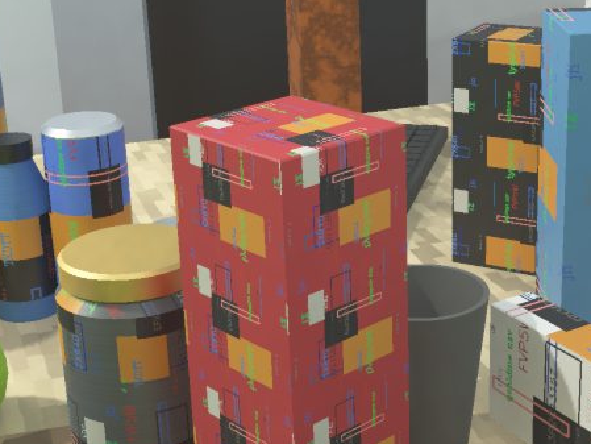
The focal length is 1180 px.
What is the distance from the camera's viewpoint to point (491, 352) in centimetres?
64.0

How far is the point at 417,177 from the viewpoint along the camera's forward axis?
3.317ft

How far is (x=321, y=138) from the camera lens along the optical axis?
1.477ft

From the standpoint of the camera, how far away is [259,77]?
95.73 inches

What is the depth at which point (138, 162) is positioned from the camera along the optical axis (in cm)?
112.9

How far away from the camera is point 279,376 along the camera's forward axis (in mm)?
463

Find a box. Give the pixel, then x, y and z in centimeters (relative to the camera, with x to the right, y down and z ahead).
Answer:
[562,386], at (13.5, 8.3, 59.0)

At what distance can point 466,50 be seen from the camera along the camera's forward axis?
0.806 m

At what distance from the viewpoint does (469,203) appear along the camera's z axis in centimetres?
84.4

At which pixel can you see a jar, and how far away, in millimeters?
(127, 364), 556 millimeters

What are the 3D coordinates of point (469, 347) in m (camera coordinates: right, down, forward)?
(0.087, 0.063, 0.587)

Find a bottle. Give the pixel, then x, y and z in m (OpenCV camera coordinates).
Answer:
(17, 231), at (-0.181, 0.006, 0.783)
